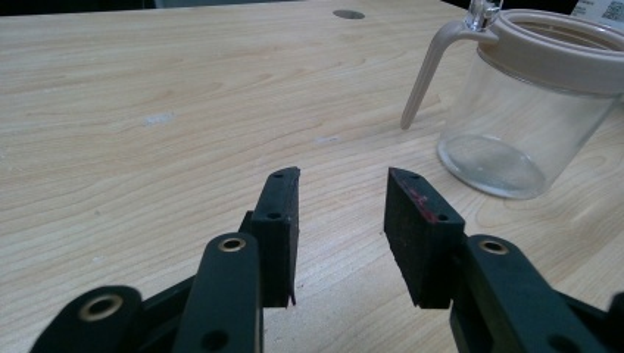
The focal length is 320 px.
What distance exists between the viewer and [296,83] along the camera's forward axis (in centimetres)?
30.0

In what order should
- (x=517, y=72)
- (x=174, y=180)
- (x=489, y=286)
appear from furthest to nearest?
(x=174, y=180)
(x=517, y=72)
(x=489, y=286)

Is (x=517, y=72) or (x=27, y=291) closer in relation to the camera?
(x=27, y=291)

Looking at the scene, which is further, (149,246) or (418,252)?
(149,246)

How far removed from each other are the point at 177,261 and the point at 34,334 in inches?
2.21

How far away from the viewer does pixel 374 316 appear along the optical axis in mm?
140

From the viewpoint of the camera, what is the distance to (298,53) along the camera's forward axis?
35.5cm

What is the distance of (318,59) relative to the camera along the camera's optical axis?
348 millimetres

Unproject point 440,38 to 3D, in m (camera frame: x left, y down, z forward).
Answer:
(-0.072, -0.077, 0.177)

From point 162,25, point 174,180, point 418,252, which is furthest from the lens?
point 162,25

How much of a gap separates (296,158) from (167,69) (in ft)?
0.57

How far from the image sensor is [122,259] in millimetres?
150

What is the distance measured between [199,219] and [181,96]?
0.453 ft

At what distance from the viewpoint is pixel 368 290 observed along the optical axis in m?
0.15

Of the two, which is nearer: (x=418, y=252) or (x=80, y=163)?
(x=418, y=252)

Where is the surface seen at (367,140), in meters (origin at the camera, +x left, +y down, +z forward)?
(-0.041, -0.027, 0.241)

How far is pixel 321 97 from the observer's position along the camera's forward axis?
0.931ft

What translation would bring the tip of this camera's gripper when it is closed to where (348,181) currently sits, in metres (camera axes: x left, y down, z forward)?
(-0.013, -0.004, 0.091)

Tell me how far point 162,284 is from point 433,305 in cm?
11.8

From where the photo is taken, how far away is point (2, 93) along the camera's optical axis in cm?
24.4

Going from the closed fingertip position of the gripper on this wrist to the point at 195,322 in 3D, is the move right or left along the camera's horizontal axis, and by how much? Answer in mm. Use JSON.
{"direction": "left", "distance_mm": 28}

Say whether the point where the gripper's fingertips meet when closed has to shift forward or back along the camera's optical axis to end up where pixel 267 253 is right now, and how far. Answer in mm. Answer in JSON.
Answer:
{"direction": "back", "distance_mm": 37}

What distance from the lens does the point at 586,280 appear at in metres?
0.16

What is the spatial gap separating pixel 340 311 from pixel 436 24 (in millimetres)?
496

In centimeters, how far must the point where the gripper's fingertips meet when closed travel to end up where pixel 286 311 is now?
6.1

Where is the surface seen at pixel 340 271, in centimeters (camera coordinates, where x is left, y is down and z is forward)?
(-1.4, 4.6, 15.6)
